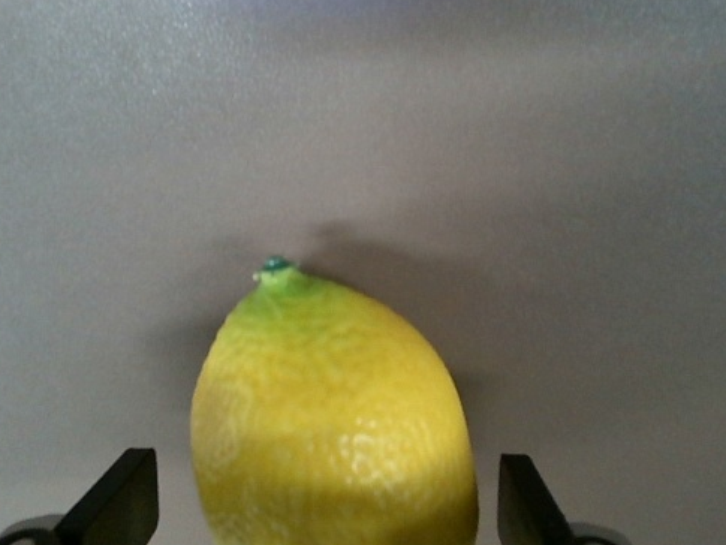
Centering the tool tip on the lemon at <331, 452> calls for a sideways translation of 0.4 centimetres right.
